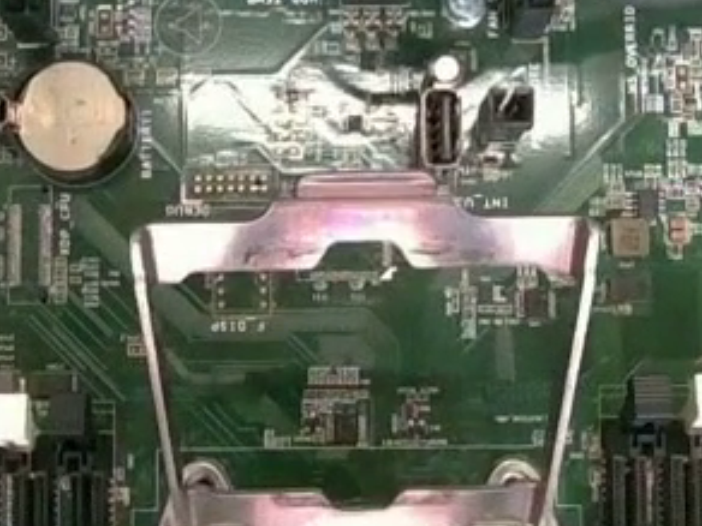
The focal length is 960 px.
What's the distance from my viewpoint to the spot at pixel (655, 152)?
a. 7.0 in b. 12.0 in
a.

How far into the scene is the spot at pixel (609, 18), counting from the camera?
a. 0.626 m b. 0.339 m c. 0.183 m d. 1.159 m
c.

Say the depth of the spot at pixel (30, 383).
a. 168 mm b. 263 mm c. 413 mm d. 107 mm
a.

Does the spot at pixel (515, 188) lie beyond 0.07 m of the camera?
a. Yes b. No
a.

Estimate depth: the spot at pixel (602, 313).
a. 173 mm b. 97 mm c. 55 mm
a.

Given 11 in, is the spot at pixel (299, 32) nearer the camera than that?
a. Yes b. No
a.

